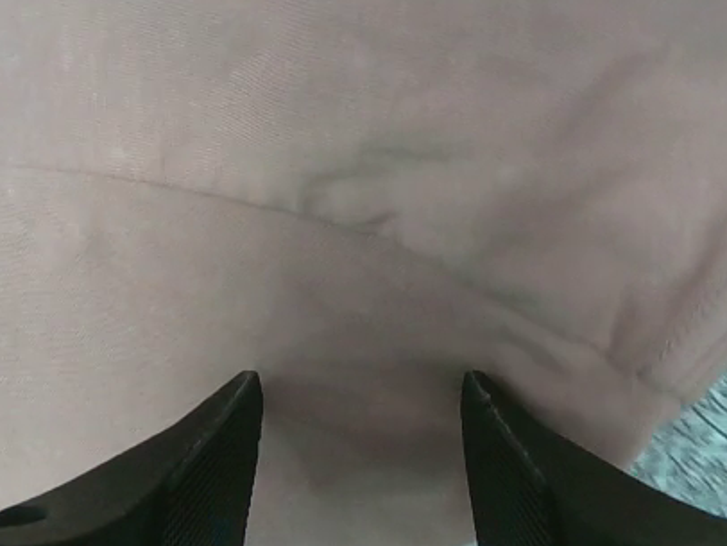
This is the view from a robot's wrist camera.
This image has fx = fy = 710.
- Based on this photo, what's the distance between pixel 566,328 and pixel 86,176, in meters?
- It's about 0.111 meters.
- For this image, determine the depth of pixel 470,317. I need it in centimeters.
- It's roughly 14.9 centimeters from the lens.
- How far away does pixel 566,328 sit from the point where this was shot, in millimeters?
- Roughly 146 millimeters from the viewpoint.
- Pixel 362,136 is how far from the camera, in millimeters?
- 139 millimeters.
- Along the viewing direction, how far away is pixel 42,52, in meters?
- 0.152 meters or so.
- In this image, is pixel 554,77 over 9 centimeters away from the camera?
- Yes
